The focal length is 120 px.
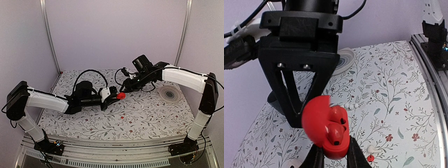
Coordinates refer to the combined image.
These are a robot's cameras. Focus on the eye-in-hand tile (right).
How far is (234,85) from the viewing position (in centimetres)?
40.8

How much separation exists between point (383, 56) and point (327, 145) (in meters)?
0.474

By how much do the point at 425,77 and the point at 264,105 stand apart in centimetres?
71.7

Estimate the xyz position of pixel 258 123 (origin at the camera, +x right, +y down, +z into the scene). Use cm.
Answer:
(-35.4, 18.8, 45.6)

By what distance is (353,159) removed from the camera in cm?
6.5

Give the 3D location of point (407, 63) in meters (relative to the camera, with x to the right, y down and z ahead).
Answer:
(0.271, -0.072, 0.386)

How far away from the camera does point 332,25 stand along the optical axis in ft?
0.252

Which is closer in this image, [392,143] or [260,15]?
[392,143]

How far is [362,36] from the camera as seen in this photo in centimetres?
61.2

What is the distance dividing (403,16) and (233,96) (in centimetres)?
89.9

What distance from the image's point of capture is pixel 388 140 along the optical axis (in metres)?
0.232

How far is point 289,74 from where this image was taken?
0.144m

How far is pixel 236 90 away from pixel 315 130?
0.556 m

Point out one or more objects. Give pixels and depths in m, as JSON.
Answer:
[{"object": "red earbud", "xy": [335, 133], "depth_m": 0.073}, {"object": "red charging case", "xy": [336, 151], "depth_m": 0.070}, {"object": "floral table", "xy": [392, 91], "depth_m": 0.328}]

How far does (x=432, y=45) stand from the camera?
32.0 centimetres

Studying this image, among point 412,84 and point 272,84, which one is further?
point 412,84

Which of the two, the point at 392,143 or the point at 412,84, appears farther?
the point at 412,84

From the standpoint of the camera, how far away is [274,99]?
426 mm
